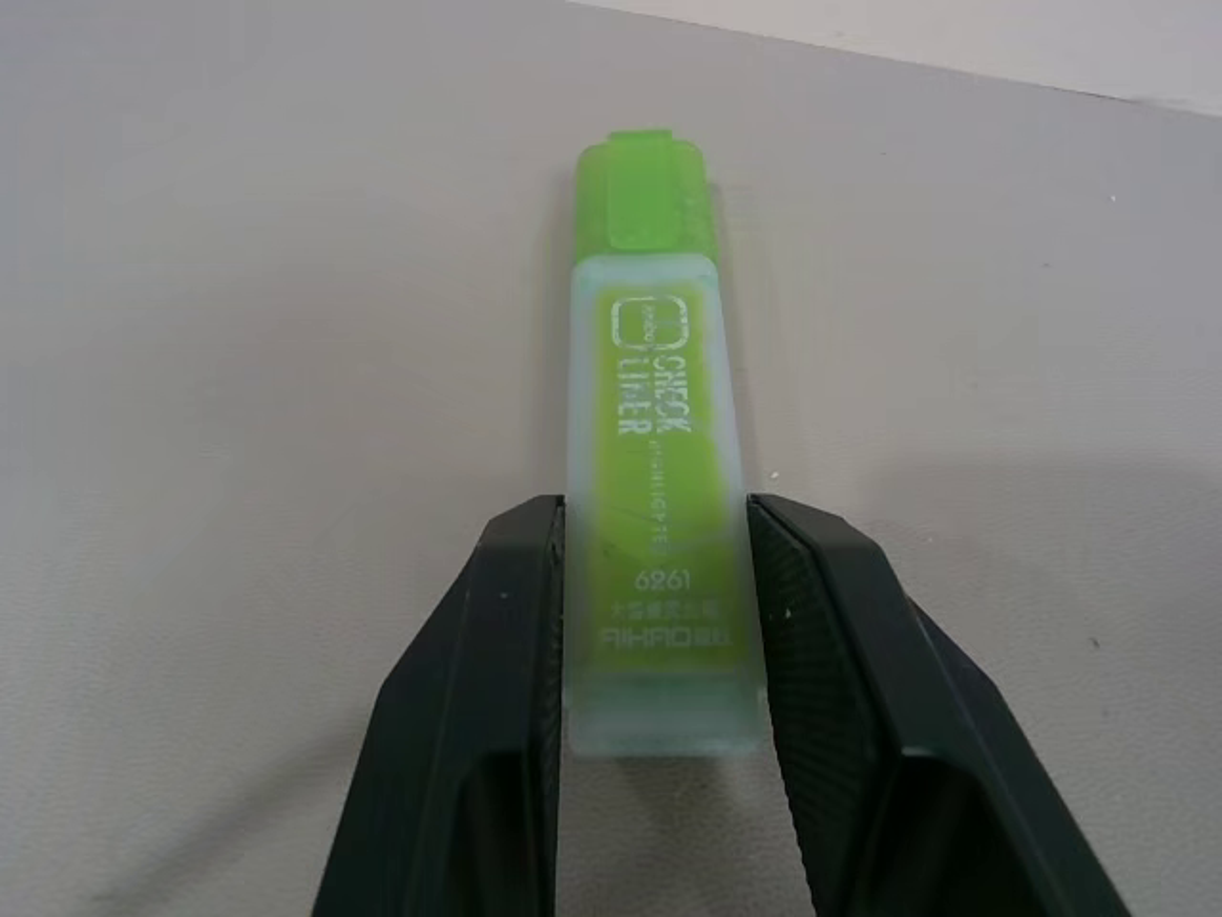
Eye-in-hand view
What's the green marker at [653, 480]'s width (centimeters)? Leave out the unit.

2.3

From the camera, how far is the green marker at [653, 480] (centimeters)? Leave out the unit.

9.9

